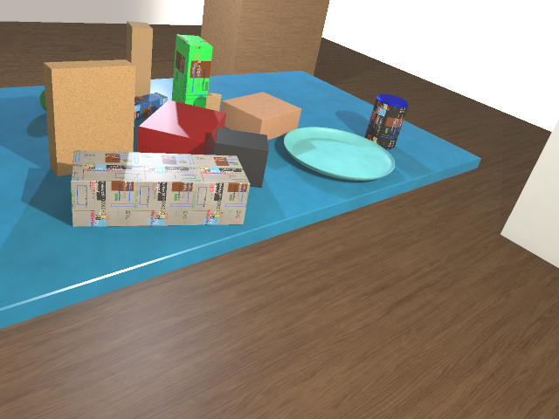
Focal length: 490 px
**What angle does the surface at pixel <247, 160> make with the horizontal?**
Approximately 90°.

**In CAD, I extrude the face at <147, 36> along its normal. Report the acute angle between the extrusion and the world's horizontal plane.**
Approximately 0°.

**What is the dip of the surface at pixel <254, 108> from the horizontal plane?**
Approximately 0°.

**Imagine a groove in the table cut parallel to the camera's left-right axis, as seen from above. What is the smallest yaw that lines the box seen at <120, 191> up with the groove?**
Approximately 17°.

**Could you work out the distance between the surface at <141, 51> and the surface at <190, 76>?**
Approximately 6in.

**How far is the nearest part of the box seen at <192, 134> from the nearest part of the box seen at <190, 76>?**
Approximately 2in.

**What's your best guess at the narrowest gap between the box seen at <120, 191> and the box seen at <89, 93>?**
Approximately 2in.

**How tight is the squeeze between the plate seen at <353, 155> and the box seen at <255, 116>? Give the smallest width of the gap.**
Approximately 1in.

